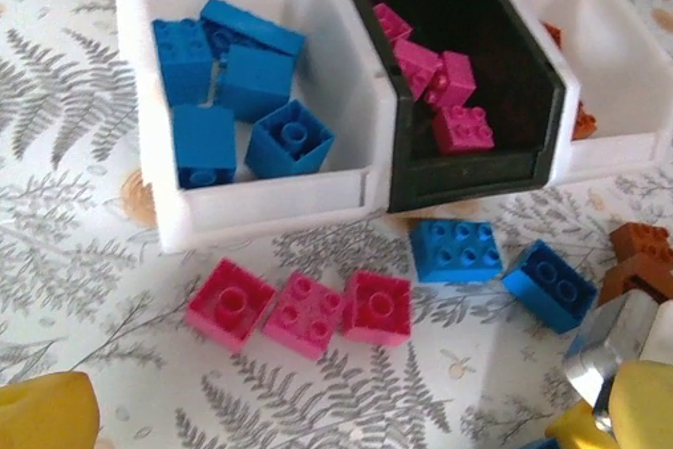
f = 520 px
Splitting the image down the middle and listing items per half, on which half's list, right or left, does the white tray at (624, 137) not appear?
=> left
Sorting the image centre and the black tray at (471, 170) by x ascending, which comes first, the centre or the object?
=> the centre
